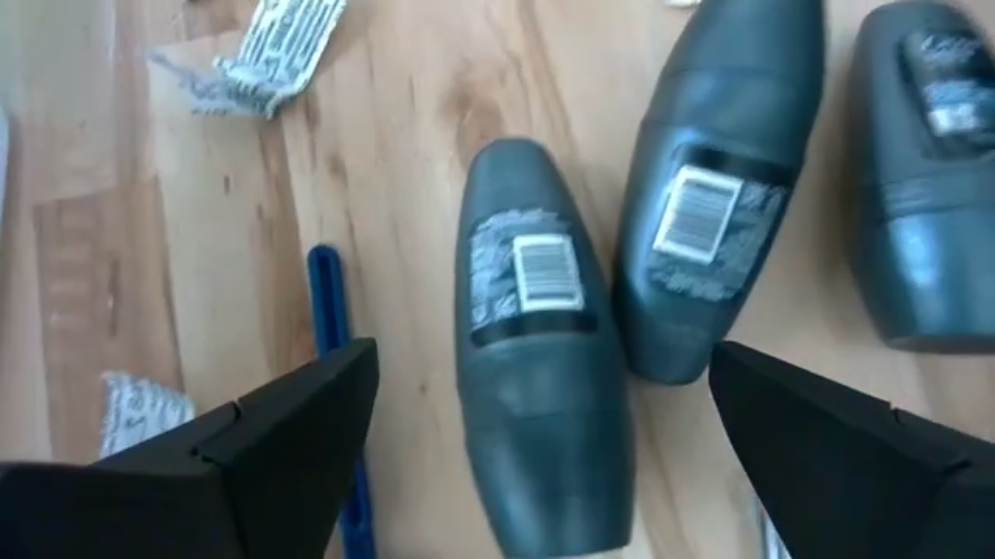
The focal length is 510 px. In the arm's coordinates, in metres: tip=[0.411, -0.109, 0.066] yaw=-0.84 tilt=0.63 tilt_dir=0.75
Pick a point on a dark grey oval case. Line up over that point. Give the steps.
Dark grey oval case: pixel (535, 387)
Spot straight below the gripper: (544, 376)
Error right in the image ≈ -0.002 m
Error up in the image ≈ -0.002 m
Image right, in the arm's axes = (cos(yaw), sin(yaw)) = (cos(-0.84), sin(-0.84)) = (0.667, -0.745)
Image up, in the arm's axes = (-sin(yaw), cos(yaw)) = (0.745, 0.667)
Move = error right × image right + error up × image up = -0.002 × (0.667, -0.745) + (-0.002) × (0.745, 0.667) = (-0.003, 0.000) m
New position = tip + move = (0.411, -0.109) + (-0.003, 0.000) = (0.408, -0.109) m
Length of the move = √((-0.003)² + 0.000²) = 0.003 m
Lined up already (within 0.02 m)? 0.003 < 0.02, so yes
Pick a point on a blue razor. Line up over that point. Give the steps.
Blue razor: pixel (325, 311)
Spot straight below the gripper: (544, 376)
Error right in the image ≈ -0.066 m
Error up in the image ≈ 0.023 m
Image right, in the arm's axes = (cos(yaw), sin(yaw)) = (cos(-0.84), sin(-0.84)) = (0.667, -0.745)
Image up, in the arm's axes = (-sin(yaw), cos(yaw)) = (0.745, 0.667)
Move = error right × image right + error up × image up = -0.066 × (0.667, -0.745) + 0.023 × (0.745, 0.667) = (-0.027, 0.065) m
New position = tip + move = (0.411, -0.109) + (-0.027, 0.065) = (0.384, -0.044) m
Length of the move = √((-0.027)² + 0.065²) = 0.070 m
Lined up already (within 0.02 m)? 0.070 ≥ 0.02, so no
